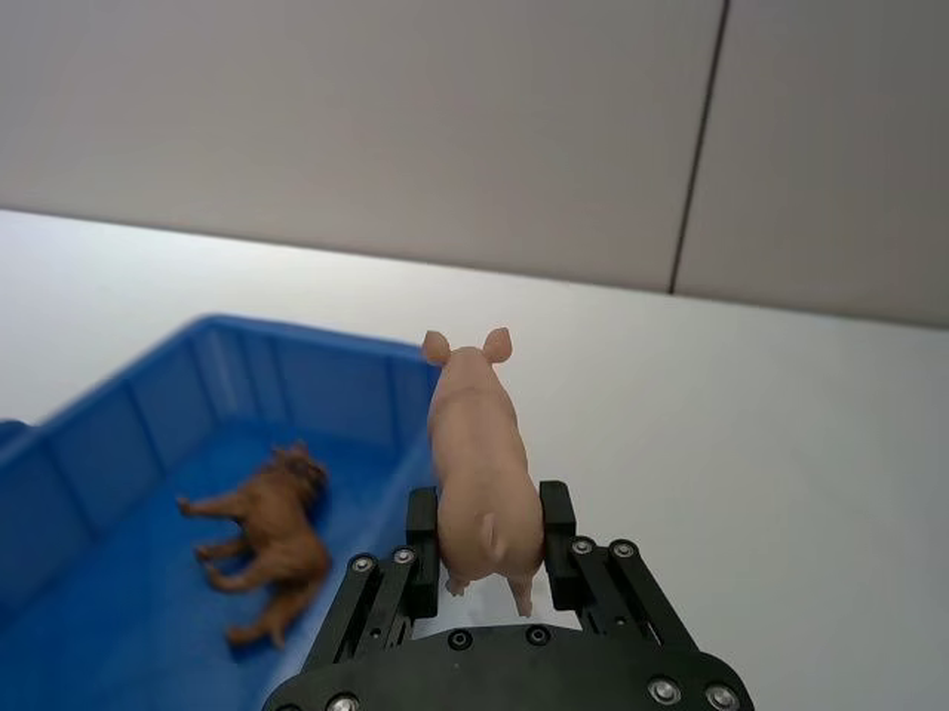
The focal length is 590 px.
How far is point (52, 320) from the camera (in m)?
0.50
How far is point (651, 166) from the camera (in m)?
0.48
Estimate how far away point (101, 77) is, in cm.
59.4
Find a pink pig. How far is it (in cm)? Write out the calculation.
Pixel: (478, 445)
Opposite edges: (437, 478), (527, 468)
Span in the image = √((527 − 437)² + (478 − 468)²) = 91 px
Actual span ≈ 2.6 cm
Distance = focal length × actual span ÷ span in the image = 590 × 2.6 ÷ 91 = 16.9 cm
